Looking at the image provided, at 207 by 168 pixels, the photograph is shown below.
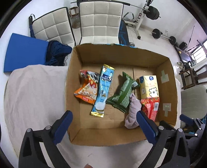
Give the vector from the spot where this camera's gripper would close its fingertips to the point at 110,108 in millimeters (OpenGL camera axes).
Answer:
(18, -31, -113)

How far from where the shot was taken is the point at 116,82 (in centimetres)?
25.9

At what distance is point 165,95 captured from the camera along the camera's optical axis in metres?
0.222

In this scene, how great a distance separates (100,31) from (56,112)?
73.9cm

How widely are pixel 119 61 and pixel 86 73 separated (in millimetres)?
116

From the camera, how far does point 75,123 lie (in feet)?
0.595

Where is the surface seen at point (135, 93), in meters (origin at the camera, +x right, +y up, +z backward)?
(0.108, -0.021, -0.259)

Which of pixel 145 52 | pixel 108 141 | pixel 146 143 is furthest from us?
pixel 146 143

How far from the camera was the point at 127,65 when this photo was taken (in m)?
0.275

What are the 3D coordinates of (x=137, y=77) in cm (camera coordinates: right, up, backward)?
(12.1, 3.6, -26.9)

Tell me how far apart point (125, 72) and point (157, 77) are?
0.139 metres

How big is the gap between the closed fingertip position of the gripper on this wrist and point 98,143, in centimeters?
8.4

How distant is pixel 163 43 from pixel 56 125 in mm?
2245

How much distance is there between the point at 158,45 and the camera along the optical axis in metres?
1.266

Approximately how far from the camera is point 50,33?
17.82 inches

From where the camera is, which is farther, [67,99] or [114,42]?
[114,42]

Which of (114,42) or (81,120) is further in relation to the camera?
(114,42)

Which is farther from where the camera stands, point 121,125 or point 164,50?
point 164,50

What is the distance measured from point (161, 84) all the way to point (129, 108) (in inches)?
6.23

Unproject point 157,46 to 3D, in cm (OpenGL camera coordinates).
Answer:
(111.8, 87.1, -125.1)

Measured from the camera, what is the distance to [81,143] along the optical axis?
0.129m

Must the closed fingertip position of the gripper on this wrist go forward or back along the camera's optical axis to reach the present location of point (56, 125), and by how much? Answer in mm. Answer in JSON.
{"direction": "back", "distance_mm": 62}

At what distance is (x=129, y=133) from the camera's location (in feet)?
0.593

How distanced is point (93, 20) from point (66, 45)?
1.076ft

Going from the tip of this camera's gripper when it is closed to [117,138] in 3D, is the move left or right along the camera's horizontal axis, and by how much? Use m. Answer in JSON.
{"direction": "right", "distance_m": 0.031}

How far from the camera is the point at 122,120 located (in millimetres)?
239

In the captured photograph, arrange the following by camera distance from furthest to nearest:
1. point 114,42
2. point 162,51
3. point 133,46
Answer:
point 162,51
point 133,46
point 114,42
